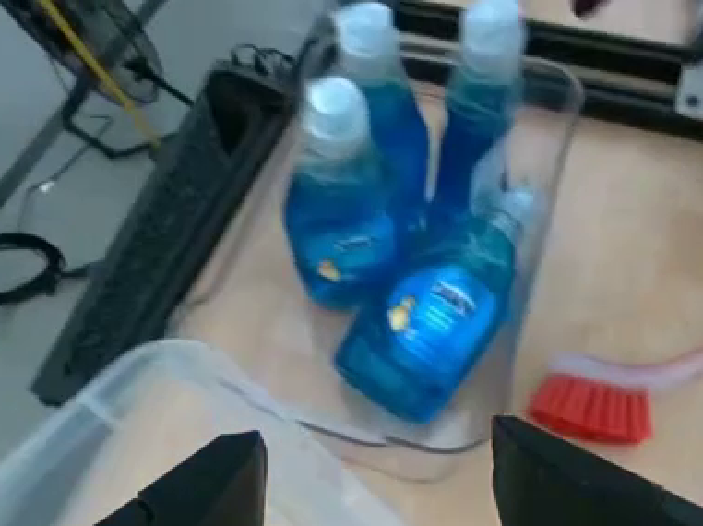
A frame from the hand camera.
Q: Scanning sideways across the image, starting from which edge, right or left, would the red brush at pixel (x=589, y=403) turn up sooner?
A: Right.
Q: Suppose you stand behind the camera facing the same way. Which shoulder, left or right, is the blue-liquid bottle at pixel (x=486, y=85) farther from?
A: Left.
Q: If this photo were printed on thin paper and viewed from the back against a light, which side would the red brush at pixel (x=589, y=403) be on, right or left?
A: Left.
